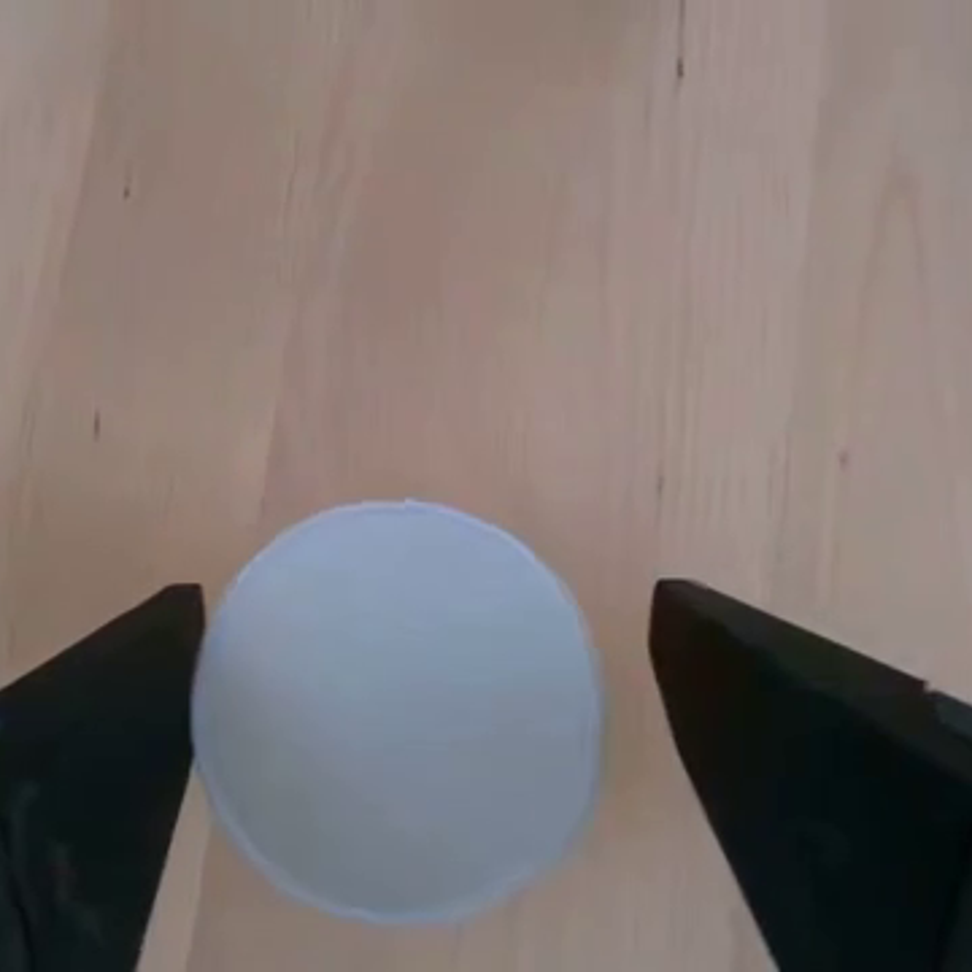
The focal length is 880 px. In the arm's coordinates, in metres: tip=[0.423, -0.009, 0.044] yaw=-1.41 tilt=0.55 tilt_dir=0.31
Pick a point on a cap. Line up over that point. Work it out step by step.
Cap: at (395, 708)
Where the gripper would land: (446, 634)
Error right in the picture ≈ -0.006 m
Error up in the picture ≈ -0.007 m
Picture right, in the arm's axes = (cos(yaw), sin(yaw)) = (cos(-1.41), sin(-1.41)) = (0.160, -0.987)
Picture up, in the arm's axes = (-sin(yaw), cos(yaw)) = (0.987, 0.160)
Move = error right * picture right + error up * picture up = -0.006 * (0.160, -0.987) + (-0.007) * (0.987, 0.160) = (-0.008, 0.005) m
Goal = tip + move = (0.423, -0.009) + (-0.008, 0.005) = (0.415, -0.004) m
Length of the move = sqrt((-0.008)^2 + 0.005^2) = 0.009 m
Lined up already (within 0.02 m)? 0.009 < 0.02, so yes
